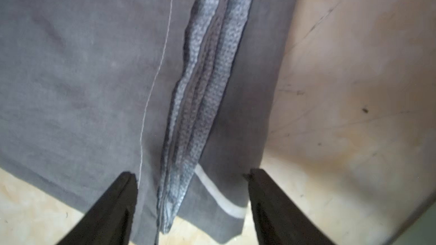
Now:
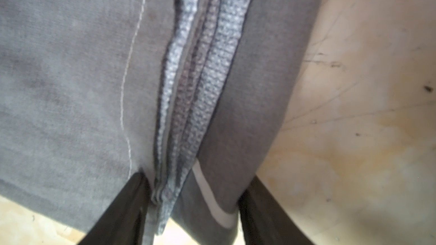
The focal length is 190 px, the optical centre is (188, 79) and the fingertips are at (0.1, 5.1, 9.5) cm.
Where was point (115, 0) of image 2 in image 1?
[144, 51]
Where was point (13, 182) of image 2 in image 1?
[55, 181]
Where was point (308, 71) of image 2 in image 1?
[281, 97]
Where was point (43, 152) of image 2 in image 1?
[81, 158]
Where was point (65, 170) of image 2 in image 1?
[96, 172]
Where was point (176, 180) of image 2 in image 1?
[180, 185]
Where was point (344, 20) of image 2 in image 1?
[304, 62]
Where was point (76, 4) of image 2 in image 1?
[116, 52]
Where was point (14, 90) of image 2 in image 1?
[65, 110]
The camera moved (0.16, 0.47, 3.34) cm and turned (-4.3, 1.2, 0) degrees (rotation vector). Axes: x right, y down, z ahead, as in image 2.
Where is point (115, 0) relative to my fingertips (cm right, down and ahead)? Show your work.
Same point in image 1: (144, 51)
Lens distortion: small, but non-square pixels can throw off triangulation
Estimated depth ≈ 7.7 cm
Right of the camera ≈ -2.9 cm
Down from the camera ≈ -3.0 cm
Offset = (right, down, depth) − fingertips = (-2.9, -3.0, 7.7) − (0.1, 5.1, 9.5) = (-3.0, -8.1, -1.8) cm
Would the fingertips close on that exact spot? no
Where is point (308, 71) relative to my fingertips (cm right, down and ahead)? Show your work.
Same point in image 1: (281, 97)
Lens distortion: small
Without the rotation = (281, 97) rotated by (4.3, -1.2, 0) degrees = (276, 83)
Shift in x = 276 − 308 = -32 px
Pixels from centre = 276 − 188 = 88 px
Depth = (focal length × move right − pixels from centre × move ahead) / shift = (190 × 0.16 − 88 × 3.34) / (-32) = (30.4 − 293.92) / (-32) = -263.52 / (-32) = 8.2 cm
Right of the camera = (x − centre x) × depth / focal length = (308 − 188) × 8.2 / 190 = 5.2 cm
Down from the camera = (y − centre y) × depth / focal length = (71 − 79) × 8.2 / 190 = -0.3 cm
Offset = (right, down, depth) − fingertips = (5.2, -0.3, 8.2) − (0.1, 5.1, 9.5) = (5.1, -5.4, -1.3) cm
Would the fingertips close on that exact spot? no
